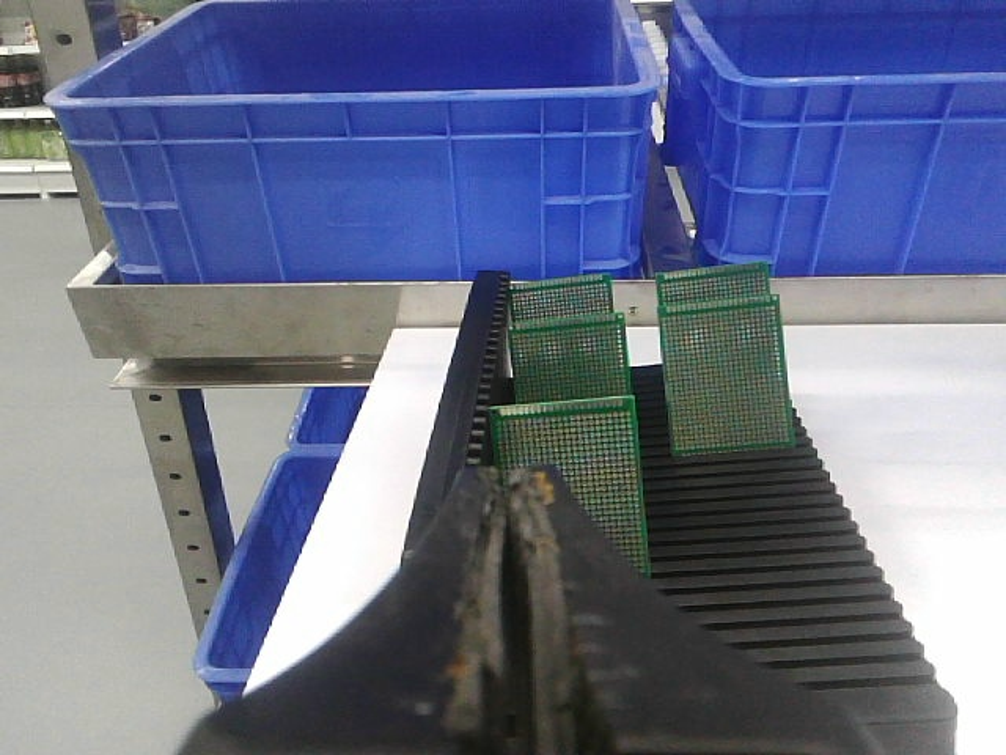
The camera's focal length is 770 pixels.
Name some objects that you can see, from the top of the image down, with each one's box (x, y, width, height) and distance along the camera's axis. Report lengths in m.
blue plastic bin: [665, 0, 341, 275]; 0.523 m
blue plastic bin: [47, 0, 612, 283]; 0.535 m
metal shelf rack: [68, 250, 938, 382]; 0.624 m
black slotted rack: [633, 366, 323, 389]; 0.321 m
blue plastic bin: [195, 447, 146, 255]; 0.933 m

